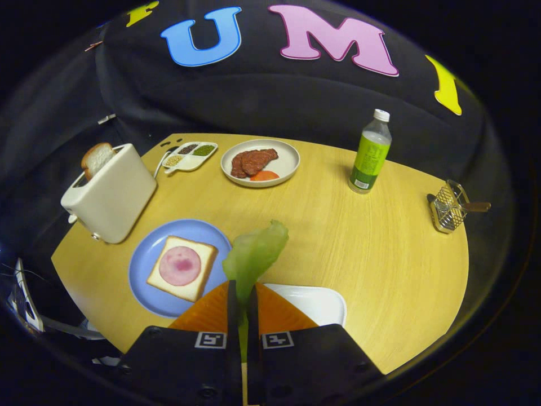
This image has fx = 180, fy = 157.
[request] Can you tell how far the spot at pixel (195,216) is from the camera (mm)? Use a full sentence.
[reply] In camera coordinates, the spot at pixel (195,216) has a depth of 369 millimetres.
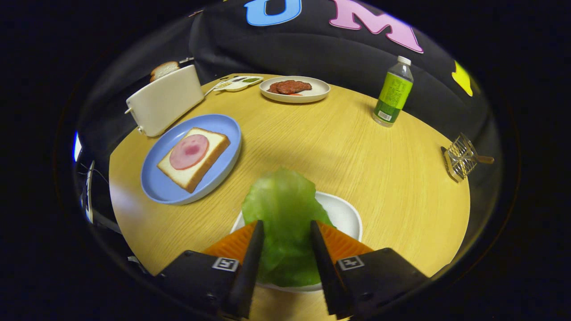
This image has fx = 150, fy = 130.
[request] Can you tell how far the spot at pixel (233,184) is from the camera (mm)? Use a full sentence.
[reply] In camera coordinates, the spot at pixel (233,184) has a depth of 194 millimetres.
